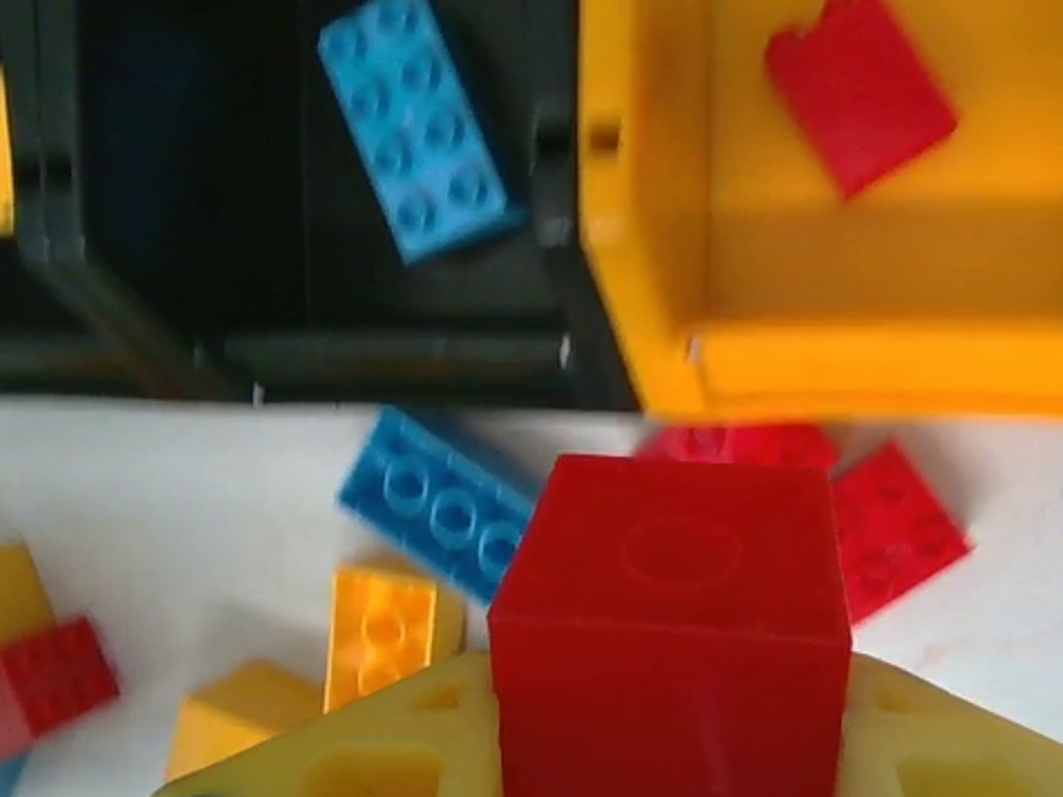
[request] If the small red brick at column 858, row 90 is tapped gently on its right side as the camera sees it, so it shifts a bit, are the red cube-like brick at column 668, row 619 and the small red brick at column 858, row 90 further apart or closer together afterwards?
[reply] closer together
[request] Working right-to-left across the frame, which of the small red brick at column 858, row 90 and the flat blue brick at column 421, row 122 gets handled last, the small red brick at column 858, row 90 or the flat blue brick at column 421, row 122?
[reply] the flat blue brick
[request] Turned a quarter turn counterclockwise, would the red cube-like brick at column 668, row 619 sit above the flat blue brick at column 421, row 122 in the picture?
[reply] yes
